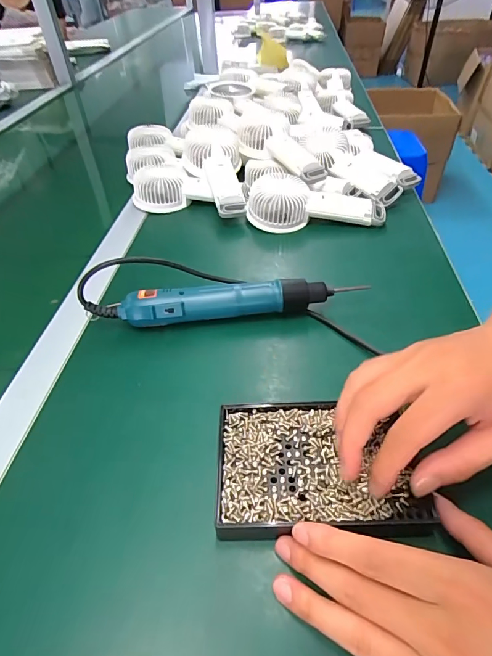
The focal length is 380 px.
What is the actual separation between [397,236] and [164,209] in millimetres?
322

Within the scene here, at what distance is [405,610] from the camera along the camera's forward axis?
0.186 m

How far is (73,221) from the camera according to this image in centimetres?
131.5

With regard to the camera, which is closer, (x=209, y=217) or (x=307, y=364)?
(x=307, y=364)

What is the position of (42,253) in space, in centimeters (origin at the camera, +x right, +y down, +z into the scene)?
(-70.0, -25.6, 130.4)

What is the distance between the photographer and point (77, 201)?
1291 mm

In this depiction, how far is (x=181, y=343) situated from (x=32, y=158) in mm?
1032

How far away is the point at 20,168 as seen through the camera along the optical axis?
107.0 centimetres

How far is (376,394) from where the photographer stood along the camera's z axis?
23.6 centimetres

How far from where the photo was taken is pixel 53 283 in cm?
137.9

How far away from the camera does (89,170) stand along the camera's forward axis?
1258 mm

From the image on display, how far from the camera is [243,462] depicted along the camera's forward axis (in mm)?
267

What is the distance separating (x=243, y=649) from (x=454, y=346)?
8.52 inches

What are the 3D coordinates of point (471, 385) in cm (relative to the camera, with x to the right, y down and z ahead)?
(12.6, 3.2, 21.1)

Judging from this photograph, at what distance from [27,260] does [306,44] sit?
4.199 ft

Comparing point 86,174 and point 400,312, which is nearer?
point 400,312

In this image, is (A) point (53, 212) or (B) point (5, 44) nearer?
(B) point (5, 44)

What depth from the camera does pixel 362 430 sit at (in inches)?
9.28

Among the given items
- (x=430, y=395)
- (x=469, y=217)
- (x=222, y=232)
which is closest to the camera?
(x=430, y=395)

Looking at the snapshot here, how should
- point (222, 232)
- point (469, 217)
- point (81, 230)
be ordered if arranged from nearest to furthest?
point (222, 232) → point (81, 230) → point (469, 217)

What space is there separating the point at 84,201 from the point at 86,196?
0.015 metres

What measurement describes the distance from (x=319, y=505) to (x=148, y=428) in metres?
0.166

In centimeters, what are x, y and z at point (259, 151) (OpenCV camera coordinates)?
(2.1, -26.6, 56.9)
